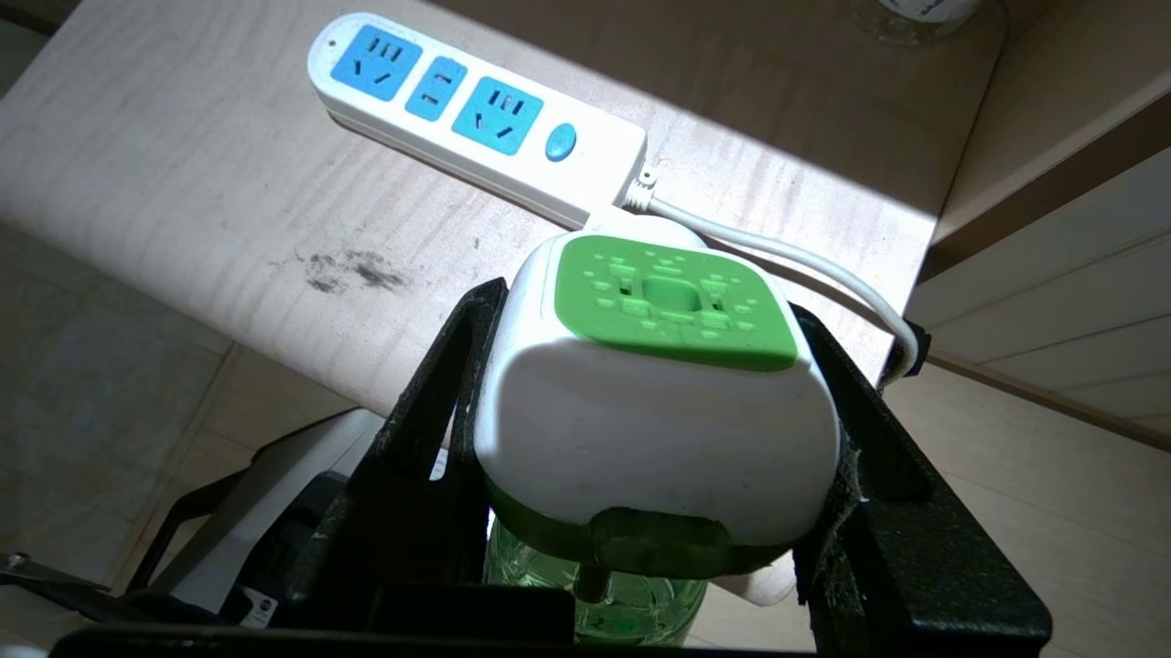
- Would the power strip near (433, 101) go between two walls 22 millimeters apart? Answer yes or no.
= no
- Work out how long the power strip near (433, 101) is. In millimeters, please. Number only.
= 164
